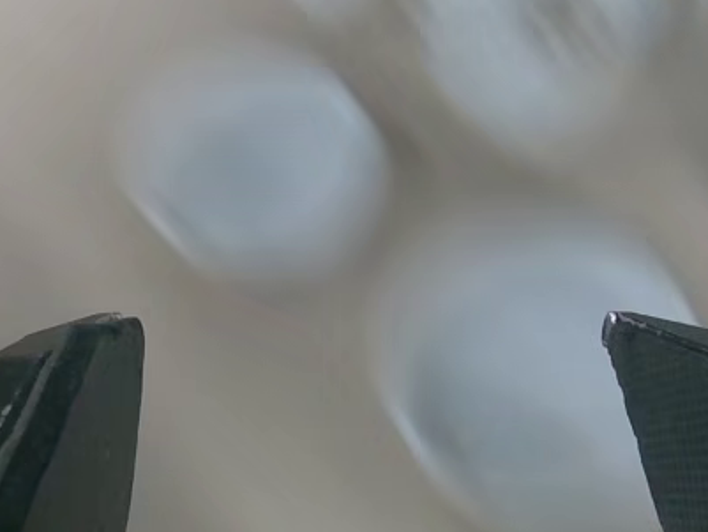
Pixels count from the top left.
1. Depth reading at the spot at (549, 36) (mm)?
187 millimeters
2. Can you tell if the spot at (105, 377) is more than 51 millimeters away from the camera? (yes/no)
yes
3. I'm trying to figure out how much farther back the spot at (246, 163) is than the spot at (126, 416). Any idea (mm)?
88 millimeters
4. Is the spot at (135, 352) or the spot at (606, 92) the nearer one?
the spot at (135, 352)
